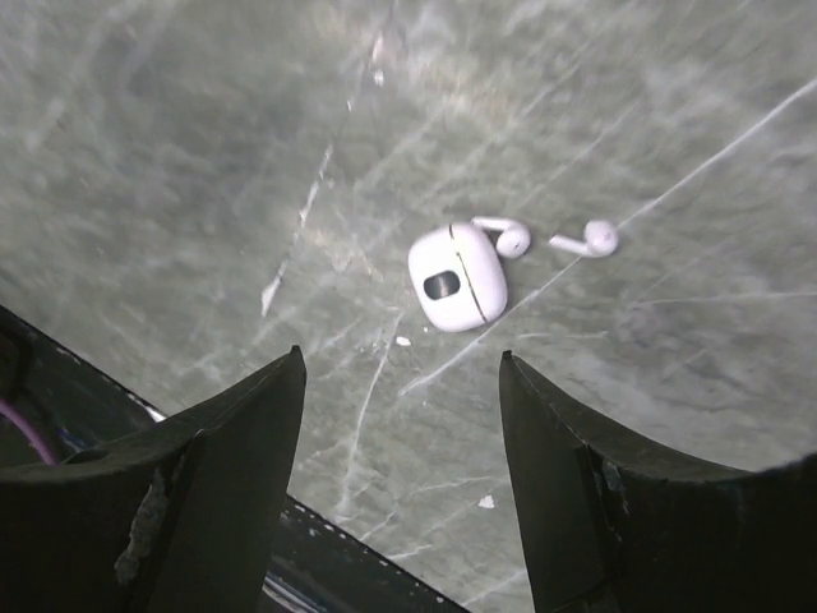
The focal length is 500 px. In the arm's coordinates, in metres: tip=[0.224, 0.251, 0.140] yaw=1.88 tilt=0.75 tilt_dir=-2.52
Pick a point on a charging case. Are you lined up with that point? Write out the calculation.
Charging case: at (455, 268)
Where the gripper would land if it went straight down: (469, 305)
Gap right in the image ≈ -0.007 m
Gap up in the image ≈ 0.018 m
Image right, in the arm's axes = (cos(yaw), sin(yaw)) = (cos(1.88), sin(1.88)) = (-0.304, 0.953)
Image up, in the arm's axes = (-sin(yaw), cos(yaw)) = (-0.953, -0.304)
Move = gap right · image right + gap up · image up = -0.007 · (-0.304, 0.953) + 0.018 · (-0.953, -0.304) = (-0.015, -0.012) m
New position = tip + move = (0.224, 0.251) + (-0.015, -0.012) = (0.209, 0.239) m
Distance to move = √((-0.015)² + (-0.012)²) = 0.019 m
Lined up (within 0.02 m)? 0.019 < 0.02, so yes
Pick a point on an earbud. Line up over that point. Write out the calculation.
Earbud: at (515, 239)
Where the gripper would land if it went straight down: (469, 305)
Gap right in the image ≈ 0.021 m
Gap up in the image ≈ 0.032 m
Image right, in the arm's axes = (cos(yaw), sin(yaw)) = (cos(1.88), sin(1.88)) = (-0.304, 0.953)
Image up, in the arm's axes = (-sin(yaw), cos(yaw)) = (-0.953, -0.304)
Move = gap right · image right + gap up · image up = 0.021 · (-0.304, 0.953) + 0.032 · (-0.953, -0.304) = (-0.037, 0.010) m
New position = tip + move = (0.224, 0.251) + (-0.037, 0.010) = (0.187, 0.261) m
Distance to move = √((-0.037)² + 0.010²) = 0.038 m
Lined up before moving (within 0.02 m)? 0.038 ≥ 0.02, so no
